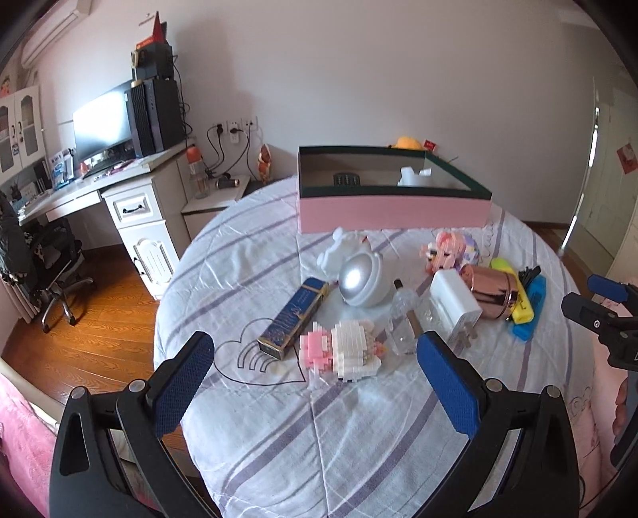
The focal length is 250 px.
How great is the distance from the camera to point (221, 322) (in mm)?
192

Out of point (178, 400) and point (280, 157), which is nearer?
point (178, 400)

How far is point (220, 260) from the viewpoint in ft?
0.84

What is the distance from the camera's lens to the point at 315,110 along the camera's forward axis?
115.2 cm

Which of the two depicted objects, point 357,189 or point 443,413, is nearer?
point 443,413

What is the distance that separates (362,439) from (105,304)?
65.47 inches

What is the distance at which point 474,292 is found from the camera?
0.17 m

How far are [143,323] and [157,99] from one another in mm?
1098

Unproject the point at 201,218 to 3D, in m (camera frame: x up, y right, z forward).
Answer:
(0.209, -0.530, 1.069)

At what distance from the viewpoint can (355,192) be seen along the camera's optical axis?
276 millimetres

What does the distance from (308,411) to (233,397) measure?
5.2 cm

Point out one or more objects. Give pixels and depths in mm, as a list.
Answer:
- round table (359, 438): 117 mm

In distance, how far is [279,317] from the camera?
0.599 ft

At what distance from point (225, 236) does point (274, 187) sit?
0.545ft

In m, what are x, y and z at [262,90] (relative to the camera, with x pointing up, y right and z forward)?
(0.912, -0.270, 1.054)

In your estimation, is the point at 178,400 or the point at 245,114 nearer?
the point at 178,400

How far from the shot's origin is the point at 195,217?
1.07m

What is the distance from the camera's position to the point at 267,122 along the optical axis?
117.0 cm
